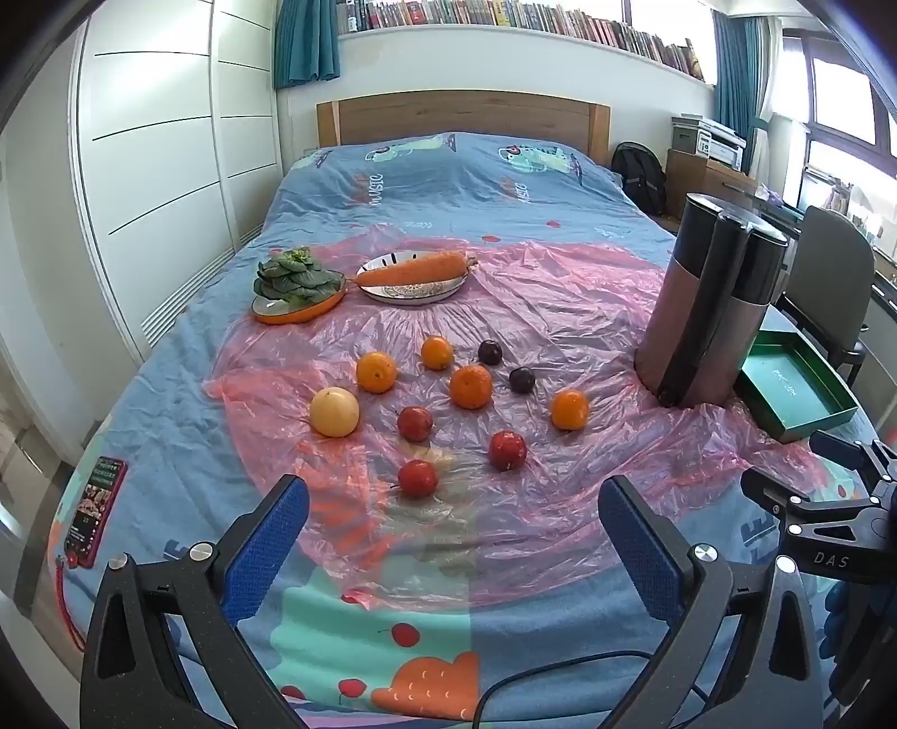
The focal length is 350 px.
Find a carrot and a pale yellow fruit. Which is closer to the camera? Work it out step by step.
Carrot: pixel (447, 264), depth ~ 53.7 cm
Pale yellow fruit: pixel (334, 406), depth ~ 31.8 cm
Comparison: 31.8 < 53.7
Answer: pale yellow fruit
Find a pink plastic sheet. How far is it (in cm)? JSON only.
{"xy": [568, 312], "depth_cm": 46.4}
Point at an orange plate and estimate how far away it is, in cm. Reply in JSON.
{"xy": [297, 317], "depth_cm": 47.6}
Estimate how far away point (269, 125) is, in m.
1.255
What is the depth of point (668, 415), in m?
0.314
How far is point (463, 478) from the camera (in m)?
0.284
